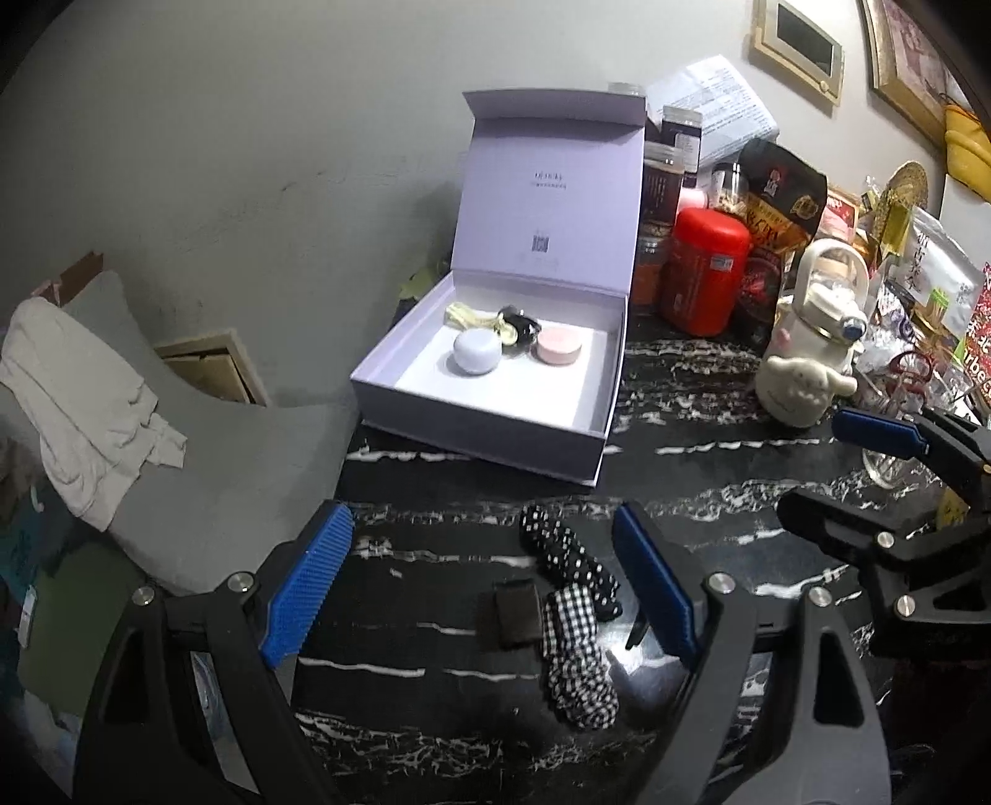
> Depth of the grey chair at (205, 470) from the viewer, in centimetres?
63.9 centimetres.
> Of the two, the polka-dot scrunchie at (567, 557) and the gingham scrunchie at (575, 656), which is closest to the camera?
The gingham scrunchie.
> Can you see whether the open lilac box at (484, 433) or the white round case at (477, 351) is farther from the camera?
The white round case.
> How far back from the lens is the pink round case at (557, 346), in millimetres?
401 millimetres.
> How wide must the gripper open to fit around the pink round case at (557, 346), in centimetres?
5.0 centimetres.
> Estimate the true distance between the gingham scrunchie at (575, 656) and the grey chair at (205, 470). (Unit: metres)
0.791 metres.
